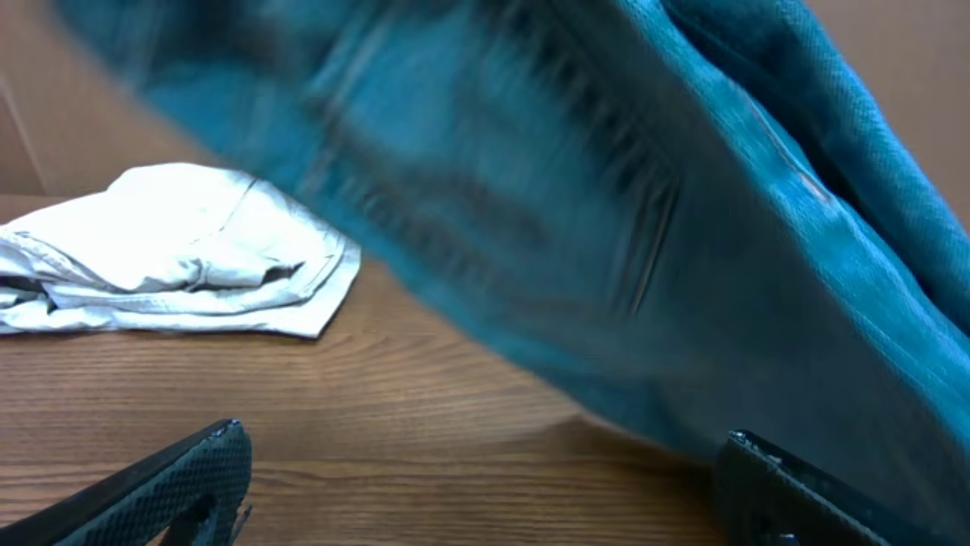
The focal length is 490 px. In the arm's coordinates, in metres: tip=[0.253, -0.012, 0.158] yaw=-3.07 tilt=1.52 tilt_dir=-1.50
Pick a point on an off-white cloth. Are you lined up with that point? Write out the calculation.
Off-white cloth: pixel (187, 251)
Going straight down, the gripper lands: below the picture
Offset right in the picture ~ -0.237 m
Offset up in the picture ~ 0.295 m
Picture right, in the arm's axes = (cos(yaw), sin(yaw)) = (cos(-3.07), sin(-3.07)) = (-0.997, -0.072)
Picture up, in the arm's axes = (-sin(yaw), cos(yaw)) = (0.072, -0.997)
Move = offset right * picture right + offset up * picture up = -0.237 * (-0.997, -0.072) + 0.295 * (0.072, -0.997) = (0.258, -0.277) m
New position = tip + move = (0.253, -0.012) + (0.258, -0.277) = (0.511, -0.289) m
Length of the move = sqrt(0.258**2 + (-0.277)**2) = 0.379 m
Lined up (within 0.02 m)? 0.379 >= 0.02, so no
